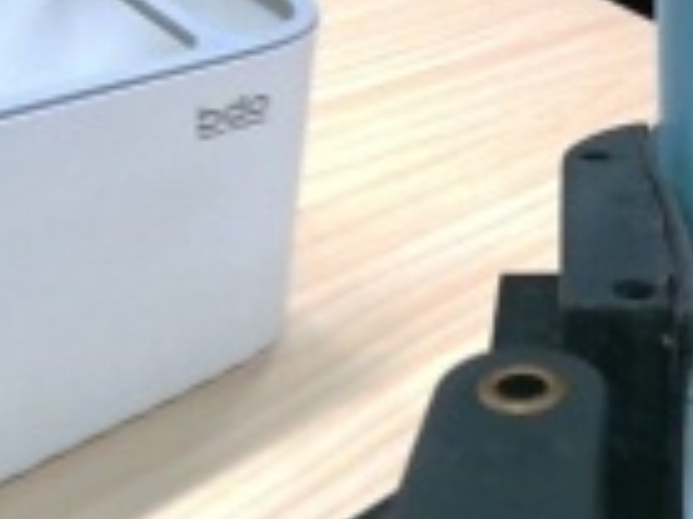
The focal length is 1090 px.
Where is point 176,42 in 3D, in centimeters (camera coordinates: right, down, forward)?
(-4.2, -5.6, 28.9)

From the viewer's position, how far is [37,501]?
0.305 m

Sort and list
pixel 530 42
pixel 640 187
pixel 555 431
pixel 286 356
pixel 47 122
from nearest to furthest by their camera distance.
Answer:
pixel 555 431
pixel 640 187
pixel 47 122
pixel 286 356
pixel 530 42

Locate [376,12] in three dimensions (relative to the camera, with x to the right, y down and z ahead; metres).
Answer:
(0.016, -0.128, 0.563)

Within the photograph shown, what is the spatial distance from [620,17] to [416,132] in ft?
0.632

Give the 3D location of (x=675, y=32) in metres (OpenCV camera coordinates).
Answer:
(0.028, -0.019, 0.088)

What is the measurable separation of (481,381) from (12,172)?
197mm

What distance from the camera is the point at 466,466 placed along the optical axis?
6.5 centimetres

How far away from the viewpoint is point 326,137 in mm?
461

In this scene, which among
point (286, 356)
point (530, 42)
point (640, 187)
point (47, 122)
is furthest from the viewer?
point (530, 42)

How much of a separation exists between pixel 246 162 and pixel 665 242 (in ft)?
0.711

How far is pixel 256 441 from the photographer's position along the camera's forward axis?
1.063 ft

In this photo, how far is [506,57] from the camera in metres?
0.538

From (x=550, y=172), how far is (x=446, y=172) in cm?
4.5

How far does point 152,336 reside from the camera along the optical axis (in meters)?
0.308

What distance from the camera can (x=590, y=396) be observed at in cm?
7.0

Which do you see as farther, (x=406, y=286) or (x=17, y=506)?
(x=406, y=286)

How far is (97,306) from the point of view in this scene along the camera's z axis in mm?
290

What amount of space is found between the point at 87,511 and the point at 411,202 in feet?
0.567

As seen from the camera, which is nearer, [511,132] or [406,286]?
[406,286]

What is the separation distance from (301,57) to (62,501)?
12.8cm

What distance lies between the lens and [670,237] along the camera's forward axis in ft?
0.284

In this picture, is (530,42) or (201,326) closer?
(201,326)
